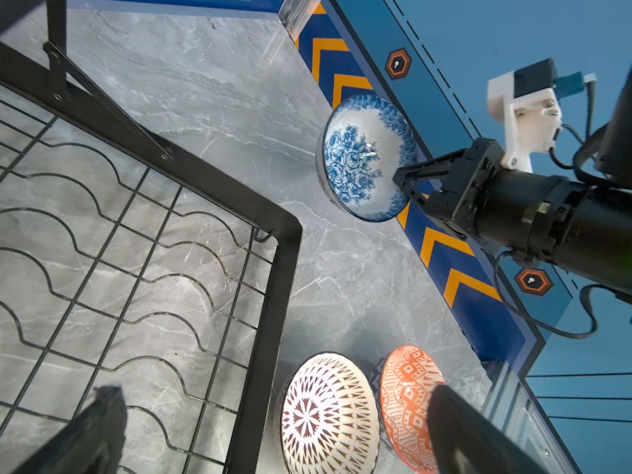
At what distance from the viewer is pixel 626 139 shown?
0.643ft

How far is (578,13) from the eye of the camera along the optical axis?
404 mm

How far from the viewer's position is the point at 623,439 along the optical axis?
1.796ft

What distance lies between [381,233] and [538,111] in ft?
0.91

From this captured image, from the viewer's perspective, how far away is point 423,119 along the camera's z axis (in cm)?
55.1

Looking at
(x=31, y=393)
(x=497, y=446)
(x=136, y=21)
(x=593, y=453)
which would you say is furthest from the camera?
(x=593, y=453)

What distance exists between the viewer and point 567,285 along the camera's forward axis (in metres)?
0.52

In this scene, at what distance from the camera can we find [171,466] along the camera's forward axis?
0.25 metres

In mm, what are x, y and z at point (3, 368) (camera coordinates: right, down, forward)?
(-225, 89, 201)

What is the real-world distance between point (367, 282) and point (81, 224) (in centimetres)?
35.9

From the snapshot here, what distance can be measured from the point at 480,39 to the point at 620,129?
34.5 centimetres

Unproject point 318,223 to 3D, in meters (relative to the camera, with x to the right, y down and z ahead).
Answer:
(0.000, -0.020, 0.450)

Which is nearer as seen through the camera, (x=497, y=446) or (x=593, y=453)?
(x=497, y=446)

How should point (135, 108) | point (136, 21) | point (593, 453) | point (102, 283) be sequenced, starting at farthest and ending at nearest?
point (593, 453) → point (136, 21) → point (135, 108) → point (102, 283)

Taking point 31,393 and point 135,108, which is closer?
point 31,393

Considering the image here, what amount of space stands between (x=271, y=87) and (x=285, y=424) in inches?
17.21

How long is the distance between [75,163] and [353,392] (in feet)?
1.16

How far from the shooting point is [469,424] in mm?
85

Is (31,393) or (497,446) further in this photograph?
(31,393)

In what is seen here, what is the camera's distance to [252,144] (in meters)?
0.42

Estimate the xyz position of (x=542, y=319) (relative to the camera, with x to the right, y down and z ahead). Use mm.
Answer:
(358, 122, 554)

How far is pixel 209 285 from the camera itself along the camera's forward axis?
1.038 feet

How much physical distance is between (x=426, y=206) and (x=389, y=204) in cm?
7.5
